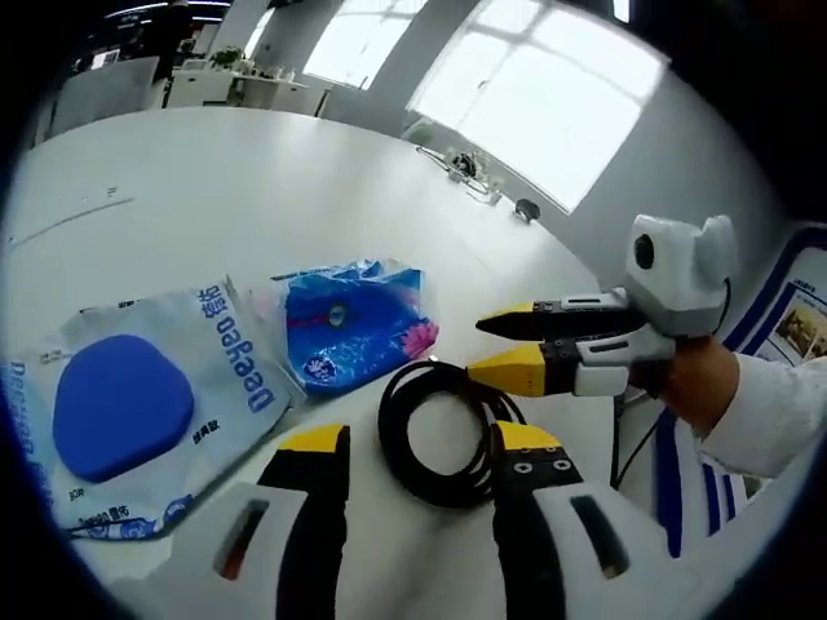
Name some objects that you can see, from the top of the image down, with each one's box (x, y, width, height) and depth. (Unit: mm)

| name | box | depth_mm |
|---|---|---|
| blue plastic packet | [252, 261, 186, 134] | 184 |
| coiled black cable | [379, 360, 147, 149] | 145 |

